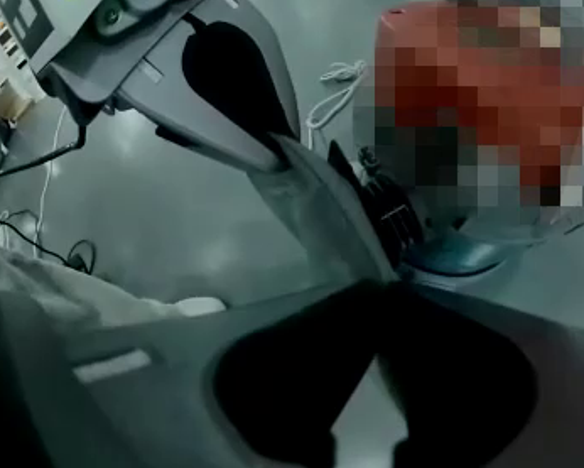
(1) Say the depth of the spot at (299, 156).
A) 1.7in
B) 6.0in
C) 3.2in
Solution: B
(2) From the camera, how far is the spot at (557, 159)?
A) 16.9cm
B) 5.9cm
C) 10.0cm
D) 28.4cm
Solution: C
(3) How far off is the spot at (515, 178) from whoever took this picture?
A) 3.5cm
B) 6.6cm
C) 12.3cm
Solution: C
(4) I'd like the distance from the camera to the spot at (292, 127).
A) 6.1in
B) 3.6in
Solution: A
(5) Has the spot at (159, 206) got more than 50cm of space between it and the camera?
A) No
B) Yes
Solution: B
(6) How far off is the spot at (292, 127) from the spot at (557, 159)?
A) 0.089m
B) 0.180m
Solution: B
